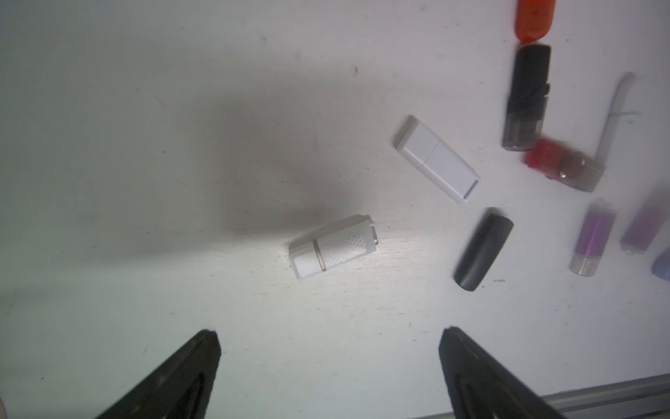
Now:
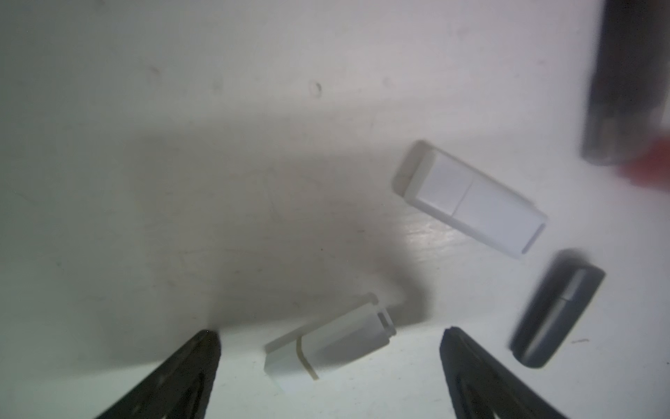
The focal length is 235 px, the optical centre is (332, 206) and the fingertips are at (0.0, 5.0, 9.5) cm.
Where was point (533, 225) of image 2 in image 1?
[471, 180]
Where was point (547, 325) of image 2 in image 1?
[477, 257]
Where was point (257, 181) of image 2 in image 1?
[309, 121]
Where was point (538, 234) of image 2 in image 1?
[474, 186]
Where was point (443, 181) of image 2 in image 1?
[420, 140]
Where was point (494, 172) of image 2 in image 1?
[450, 144]
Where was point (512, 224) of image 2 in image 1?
[458, 177]
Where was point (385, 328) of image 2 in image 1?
[374, 240]
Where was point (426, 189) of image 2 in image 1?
[410, 143]
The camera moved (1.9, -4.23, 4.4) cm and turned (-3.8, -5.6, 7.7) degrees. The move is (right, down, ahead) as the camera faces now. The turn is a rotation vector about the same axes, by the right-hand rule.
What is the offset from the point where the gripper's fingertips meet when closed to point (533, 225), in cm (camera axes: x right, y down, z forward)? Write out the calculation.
Same point in image 1: (471, 180)
Lens distortion: small
Without the rotation = (471, 180) rotated by (3.8, 5.6, -7.7) degrees = (500, 140)
Shift in y = 140 - 225 = -85 px
Pixels from centre = 140 - 206 = -66 px
Depth = (focal length * move down - pixels from centre * move ahead) / shift = (235 * (-4.23) - (-66) * 4.4) / (-85) = (-994.05 - (-290.4)) / (-85) = -703.65 / (-85) = 8.3 cm
Right of the camera = (x - centre x) * depth / focal length = (533 - 332) * 8.3 / 235 = 7.1 cm
Down from the camera = (y - centre y) * depth / focal length = (225 - 206) * 8.3 / 235 = 0.7 cm
From the fingertips = (right, down, depth) - fingertips = (7.1, 0.7, 8.3) - (0.0, 5.0, 9.5) = (7.1, -4.3, -1.2) cm
Is that point where the fingertips would close? no
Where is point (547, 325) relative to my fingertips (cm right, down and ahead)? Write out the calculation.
Same point in image 1: (477, 257)
Lens distortion: small
Without the rotation = (477, 257) rotated by (3.8, 5.6, -7.7) degrees = (514, 221)
Shift in y = 221 - 325 = -104 px
Pixels from centre = 221 - 206 = 15 px
Depth = (focal length * move down - pixels from centre * move ahead) / shift = (235 * (-4.23) - 15 * 4.4) / (-104) = (-994.05 - 66) / (-104) = -1060.05 / (-104) = 10.2 cm
Right of the camera ≈ 9.4 cm
Down from the camera ≈ 4.8 cm
From the fingertips = (right, down, depth) - fingertips = (9.4, 4.8, 10.2) - (0.0, 5.0, 9.5) = (9.4, -0.2, 0.7) cm
Is that point where the fingertips would close? no
